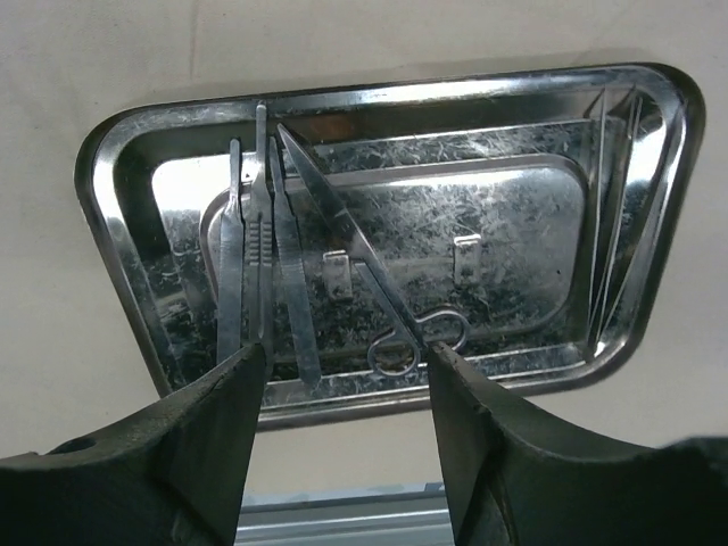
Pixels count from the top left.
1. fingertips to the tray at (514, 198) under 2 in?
no
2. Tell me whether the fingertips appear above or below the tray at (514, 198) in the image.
below
